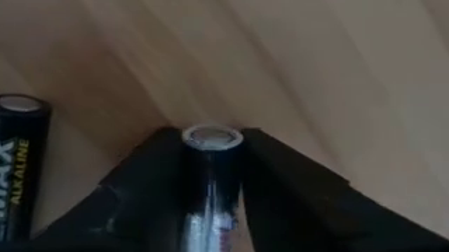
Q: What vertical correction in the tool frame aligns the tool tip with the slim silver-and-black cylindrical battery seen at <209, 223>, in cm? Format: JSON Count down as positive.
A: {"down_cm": 1.0}
